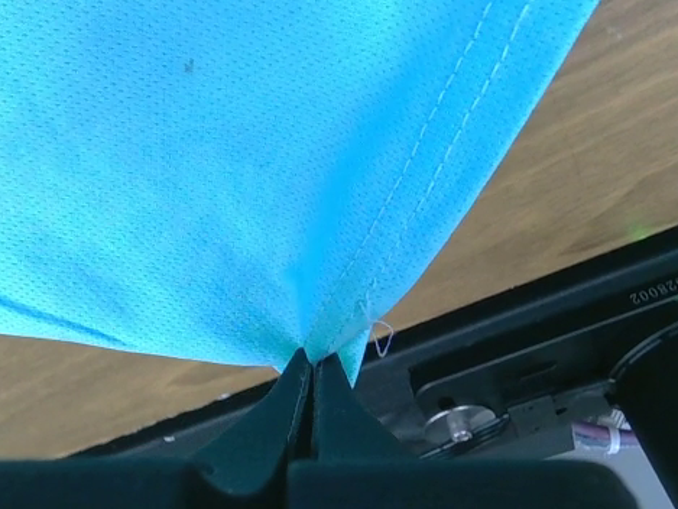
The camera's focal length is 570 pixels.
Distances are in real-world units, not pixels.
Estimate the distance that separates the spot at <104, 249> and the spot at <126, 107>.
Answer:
Best guess: 1.6 inches.
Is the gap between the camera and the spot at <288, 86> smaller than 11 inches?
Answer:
yes
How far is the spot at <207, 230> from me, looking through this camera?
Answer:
Depth: 5.9 inches.
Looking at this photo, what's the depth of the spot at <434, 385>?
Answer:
I'd estimate 8.1 inches.
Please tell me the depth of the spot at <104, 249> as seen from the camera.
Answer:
5.8 inches, roughly.
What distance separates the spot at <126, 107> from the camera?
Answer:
I'd estimate 4.9 inches.
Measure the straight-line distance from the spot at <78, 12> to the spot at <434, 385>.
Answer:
Looks like 6.2 inches.
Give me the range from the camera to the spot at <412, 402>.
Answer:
Somewhere near 8.8 inches.
